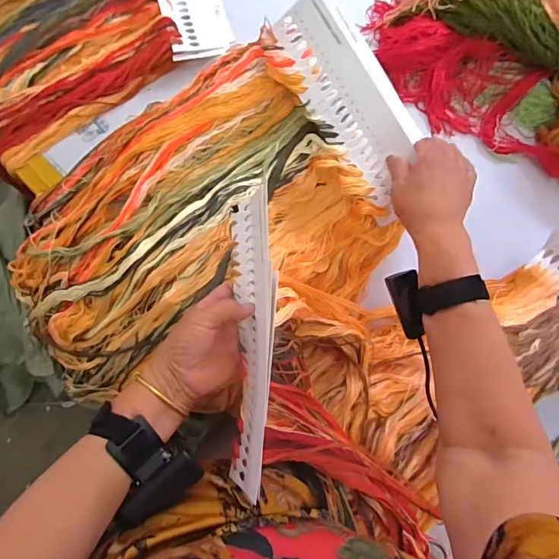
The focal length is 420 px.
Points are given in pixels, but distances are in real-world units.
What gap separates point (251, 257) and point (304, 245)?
13.3 cm

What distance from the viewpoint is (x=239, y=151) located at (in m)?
0.521

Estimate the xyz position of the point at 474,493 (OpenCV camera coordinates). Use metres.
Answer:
(0.153, 0.168, 0.332)

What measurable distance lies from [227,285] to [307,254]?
13.4 centimetres

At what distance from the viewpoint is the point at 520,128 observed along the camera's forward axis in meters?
0.652

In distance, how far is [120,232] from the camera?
19.29 inches

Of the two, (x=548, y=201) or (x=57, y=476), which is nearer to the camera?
(x=57, y=476)

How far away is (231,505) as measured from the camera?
36.8cm

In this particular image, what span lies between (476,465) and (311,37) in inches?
18.43

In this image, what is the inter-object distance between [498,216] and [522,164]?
0.081m

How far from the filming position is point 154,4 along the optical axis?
1.963 feet

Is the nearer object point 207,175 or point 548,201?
point 207,175

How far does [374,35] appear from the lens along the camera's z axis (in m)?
0.637

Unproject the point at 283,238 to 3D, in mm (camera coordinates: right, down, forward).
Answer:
(5, -52, 534)

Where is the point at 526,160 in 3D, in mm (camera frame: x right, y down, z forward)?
(371, -179, 643)

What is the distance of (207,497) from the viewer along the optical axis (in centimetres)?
37.3

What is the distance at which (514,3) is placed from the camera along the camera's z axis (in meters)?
0.568

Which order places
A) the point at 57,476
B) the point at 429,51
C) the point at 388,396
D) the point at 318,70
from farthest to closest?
the point at 429,51
the point at 388,396
the point at 318,70
the point at 57,476

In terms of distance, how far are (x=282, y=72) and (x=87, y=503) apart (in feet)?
1.553

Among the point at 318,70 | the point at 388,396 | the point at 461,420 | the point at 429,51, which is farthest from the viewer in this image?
the point at 429,51

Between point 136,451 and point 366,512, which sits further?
point 366,512

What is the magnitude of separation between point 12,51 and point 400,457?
0.768 meters

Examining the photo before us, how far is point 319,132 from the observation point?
1.646ft
